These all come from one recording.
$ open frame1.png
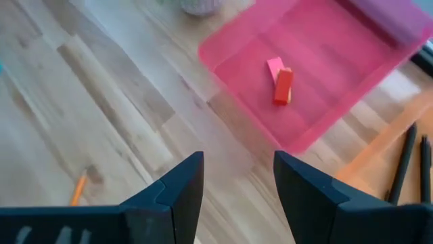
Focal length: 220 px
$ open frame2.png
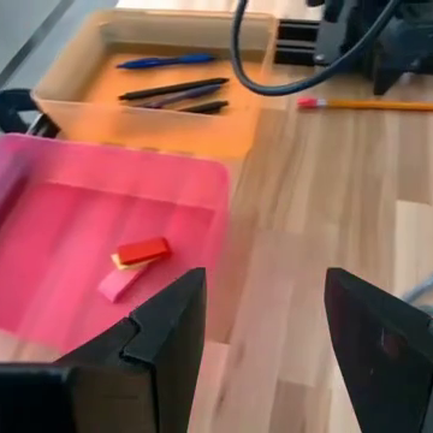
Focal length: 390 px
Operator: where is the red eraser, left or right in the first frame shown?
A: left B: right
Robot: B
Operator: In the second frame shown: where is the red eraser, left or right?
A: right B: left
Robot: B
